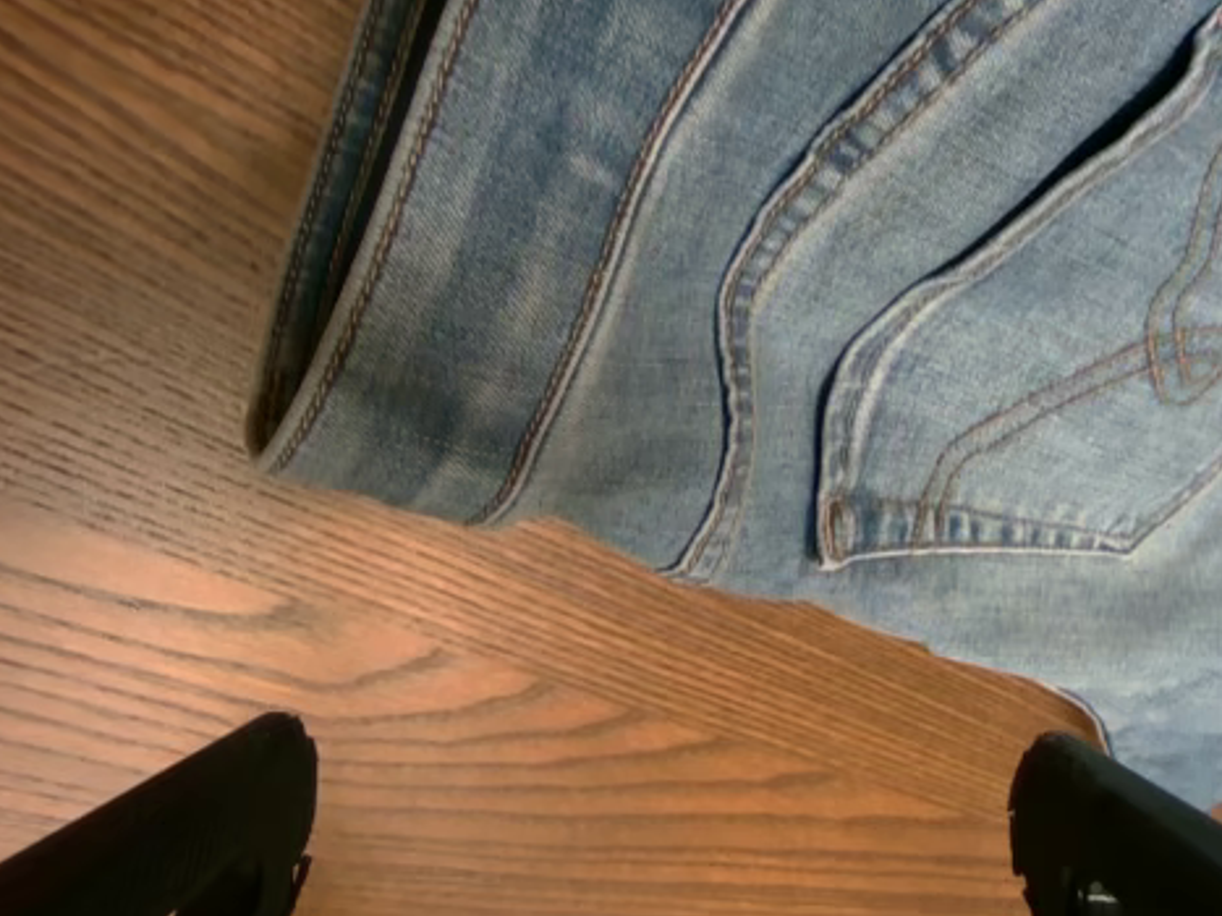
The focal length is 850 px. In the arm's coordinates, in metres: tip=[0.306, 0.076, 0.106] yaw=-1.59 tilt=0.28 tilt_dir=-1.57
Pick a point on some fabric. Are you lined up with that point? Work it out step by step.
Fabric: pixel (943, 299)
Spot straight below the gripper: (527, 402)
Error right in the image ≈ 0.104 m
Error up in the image ≈ 0.017 m
Image right, in the arm's axes = (cos(yaw), sin(yaw)) = (cos(-1.59), sin(-1.59)) = (-0.019, -1.000)
Image up, in the arm's axes = (-sin(yaw), cos(yaw)) = (1.000, -0.019)
Move = error right × image right + error up × image up = 0.104 × (-0.019, -1.000) + 0.017 × (1.000, -0.019) = (0.015, -0.104) m
New position = tip + move = (0.306, 0.076) + (0.015, -0.104) = (0.321, -0.028) m
Length of the move = √(0.015² + (-0.104)²) = 0.105 m
Lined up (within 0.02 m)? 0.105 ≥ 0.02, so no
